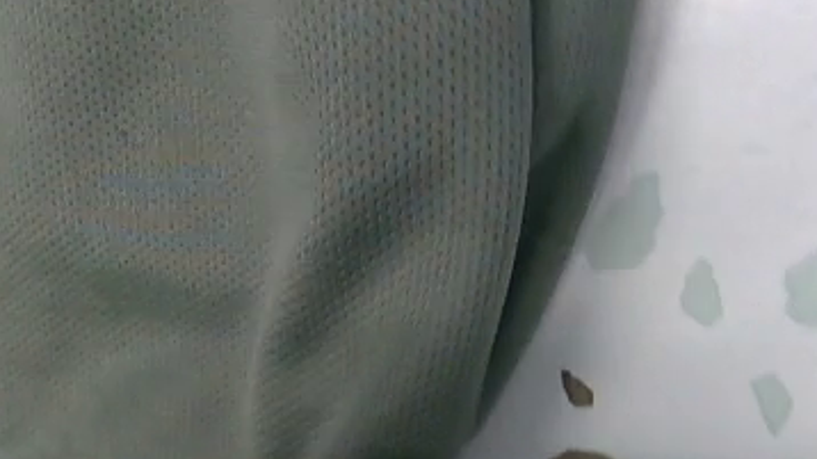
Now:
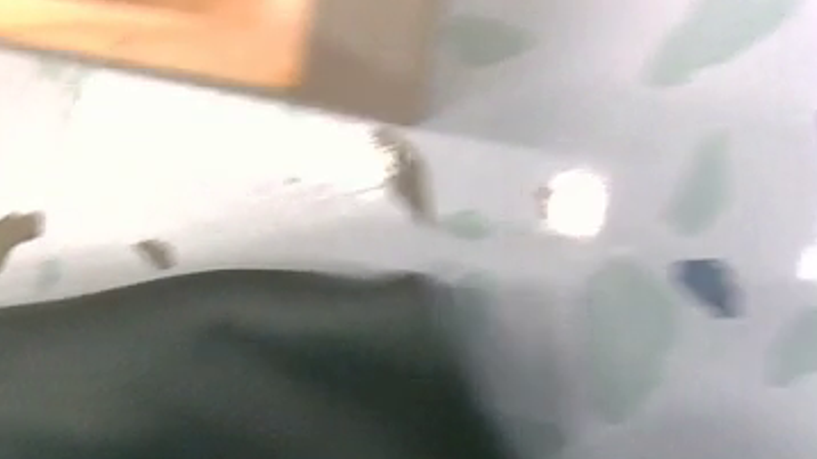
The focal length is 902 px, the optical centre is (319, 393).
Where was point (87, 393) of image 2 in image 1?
out of view
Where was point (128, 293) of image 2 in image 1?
out of view
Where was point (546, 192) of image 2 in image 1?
out of view
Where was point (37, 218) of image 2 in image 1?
out of view
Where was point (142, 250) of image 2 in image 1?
out of view
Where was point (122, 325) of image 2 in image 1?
out of view
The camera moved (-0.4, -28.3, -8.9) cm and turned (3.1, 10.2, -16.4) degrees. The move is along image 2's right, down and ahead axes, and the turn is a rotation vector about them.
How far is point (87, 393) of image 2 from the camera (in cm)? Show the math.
In image 1: out of view, so can't triangulate
Depth ≈ 17.4 cm
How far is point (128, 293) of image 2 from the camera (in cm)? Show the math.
In image 1: out of view, so can't triangulate
Depth ≈ 17.5 cm
